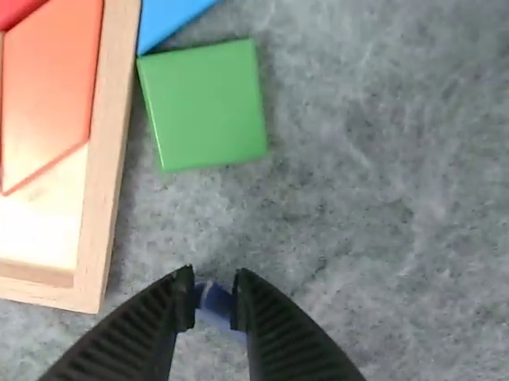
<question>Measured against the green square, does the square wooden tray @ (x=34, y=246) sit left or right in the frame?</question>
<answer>Left</answer>
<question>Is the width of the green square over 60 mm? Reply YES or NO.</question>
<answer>NO</answer>
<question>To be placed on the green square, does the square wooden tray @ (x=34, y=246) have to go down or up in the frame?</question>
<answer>Up</answer>
